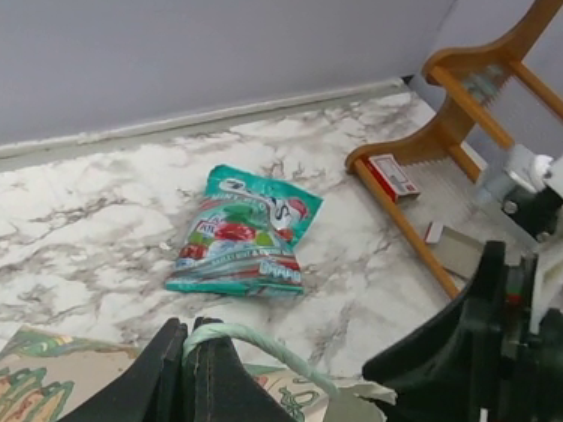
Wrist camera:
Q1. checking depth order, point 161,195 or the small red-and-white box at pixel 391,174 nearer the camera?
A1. Point 161,195

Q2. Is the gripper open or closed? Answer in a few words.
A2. It looks open.

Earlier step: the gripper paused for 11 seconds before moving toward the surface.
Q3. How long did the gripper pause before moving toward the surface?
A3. The gripper paused for 11 seconds.

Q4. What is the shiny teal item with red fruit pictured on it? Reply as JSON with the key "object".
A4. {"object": "snack or candy packet"}

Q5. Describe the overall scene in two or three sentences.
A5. A shiny packet lies on a white marbled surface next to a pale wall. A wooden rack with small items on it stands to the right, and a patterned, beige item is partly visible at the lower left. Black gripper parts reach in from the bottom and right of the view.

